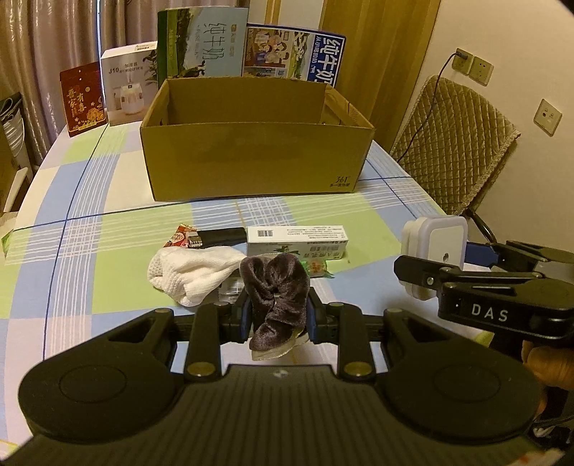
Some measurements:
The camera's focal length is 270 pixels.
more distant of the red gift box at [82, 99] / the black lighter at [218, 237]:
The red gift box.
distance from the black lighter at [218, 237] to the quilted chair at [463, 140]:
86 centimetres.
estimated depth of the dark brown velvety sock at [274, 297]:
13 centimetres.
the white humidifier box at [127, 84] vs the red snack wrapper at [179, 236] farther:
The white humidifier box.
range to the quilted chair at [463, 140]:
72 centimetres.
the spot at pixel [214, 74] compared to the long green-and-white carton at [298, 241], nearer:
The long green-and-white carton at [298, 241].
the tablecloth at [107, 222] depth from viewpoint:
34 centimetres.
